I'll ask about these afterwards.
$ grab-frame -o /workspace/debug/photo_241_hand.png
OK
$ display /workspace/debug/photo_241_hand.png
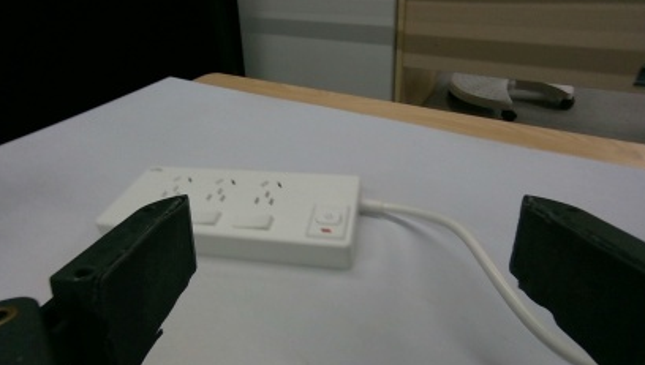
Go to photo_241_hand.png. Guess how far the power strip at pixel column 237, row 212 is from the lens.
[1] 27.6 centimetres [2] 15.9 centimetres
[1]
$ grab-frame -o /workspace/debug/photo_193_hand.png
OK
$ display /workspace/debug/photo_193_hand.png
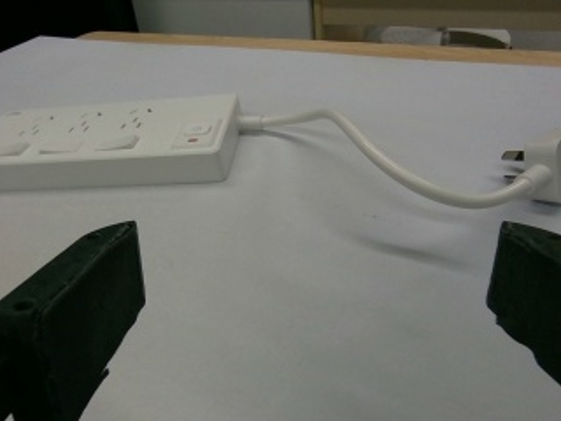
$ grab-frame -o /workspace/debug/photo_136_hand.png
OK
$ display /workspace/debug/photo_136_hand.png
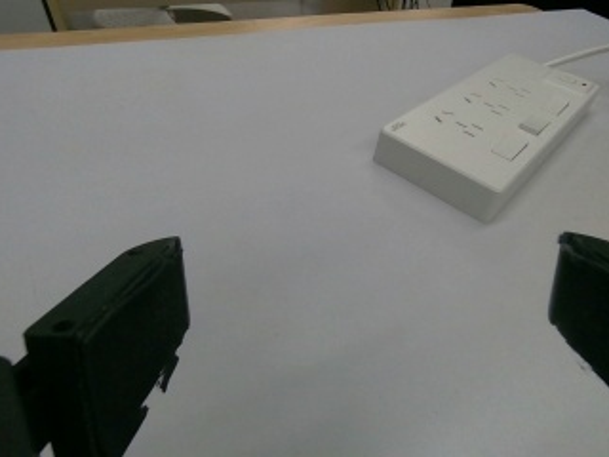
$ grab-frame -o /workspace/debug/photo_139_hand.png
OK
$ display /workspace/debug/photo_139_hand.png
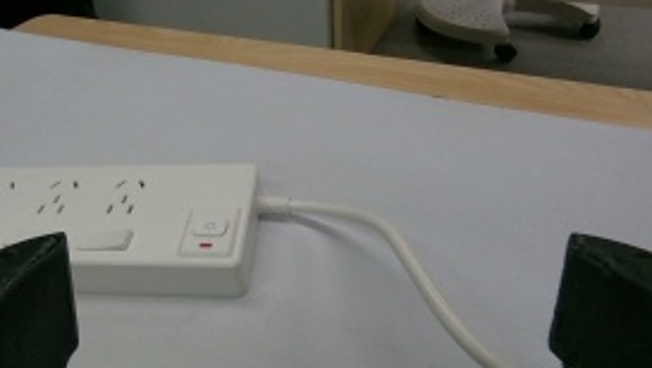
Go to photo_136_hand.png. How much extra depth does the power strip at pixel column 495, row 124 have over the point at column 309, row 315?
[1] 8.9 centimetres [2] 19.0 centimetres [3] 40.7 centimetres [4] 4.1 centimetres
[1]
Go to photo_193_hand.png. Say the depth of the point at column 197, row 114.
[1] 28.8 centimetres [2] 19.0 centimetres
[1]
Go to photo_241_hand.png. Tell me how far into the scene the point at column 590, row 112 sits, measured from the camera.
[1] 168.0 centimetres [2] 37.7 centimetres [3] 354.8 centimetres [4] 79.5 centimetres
[1]
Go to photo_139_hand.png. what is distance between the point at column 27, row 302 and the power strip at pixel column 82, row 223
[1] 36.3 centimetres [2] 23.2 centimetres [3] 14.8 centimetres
[2]
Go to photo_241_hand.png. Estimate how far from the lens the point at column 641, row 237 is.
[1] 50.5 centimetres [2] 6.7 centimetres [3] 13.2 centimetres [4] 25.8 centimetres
[4]
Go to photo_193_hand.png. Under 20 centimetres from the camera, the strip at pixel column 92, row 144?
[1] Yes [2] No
[2]
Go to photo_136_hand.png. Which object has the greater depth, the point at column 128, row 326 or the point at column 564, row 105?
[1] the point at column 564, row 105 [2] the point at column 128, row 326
[1]
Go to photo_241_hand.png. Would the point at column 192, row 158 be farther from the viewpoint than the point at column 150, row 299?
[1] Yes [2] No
[1]
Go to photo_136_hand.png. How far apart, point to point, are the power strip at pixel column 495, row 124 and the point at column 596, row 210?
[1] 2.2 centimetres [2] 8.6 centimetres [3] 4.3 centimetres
[2]
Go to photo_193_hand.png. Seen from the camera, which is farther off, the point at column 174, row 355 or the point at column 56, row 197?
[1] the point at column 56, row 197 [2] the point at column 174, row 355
[1]
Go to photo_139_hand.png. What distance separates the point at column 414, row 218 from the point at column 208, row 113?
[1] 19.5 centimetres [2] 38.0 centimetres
[1]
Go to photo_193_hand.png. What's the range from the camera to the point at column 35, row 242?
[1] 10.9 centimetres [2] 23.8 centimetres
[2]
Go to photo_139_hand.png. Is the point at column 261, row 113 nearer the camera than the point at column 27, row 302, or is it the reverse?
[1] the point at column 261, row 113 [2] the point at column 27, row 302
[2]
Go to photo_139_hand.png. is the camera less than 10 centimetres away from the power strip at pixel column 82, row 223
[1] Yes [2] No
[2]
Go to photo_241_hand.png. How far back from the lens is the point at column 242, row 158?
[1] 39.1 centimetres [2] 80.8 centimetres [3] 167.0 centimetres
[1]
